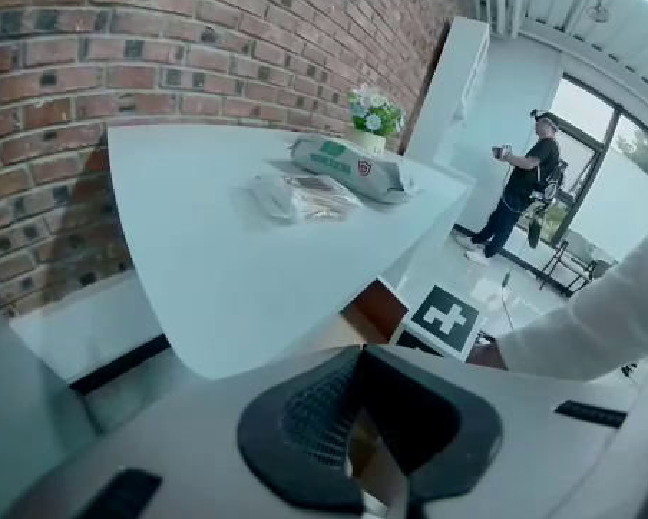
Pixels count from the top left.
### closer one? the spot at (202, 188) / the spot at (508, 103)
The spot at (202, 188).

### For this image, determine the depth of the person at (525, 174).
135.5 cm.

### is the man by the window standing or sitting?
standing up

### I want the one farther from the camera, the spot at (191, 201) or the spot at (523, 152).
The spot at (523, 152).

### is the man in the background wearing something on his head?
yes, he is

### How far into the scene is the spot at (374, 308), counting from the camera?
43.5 cm.

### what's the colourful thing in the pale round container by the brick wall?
it's a small potted plant with white and blue flowers.

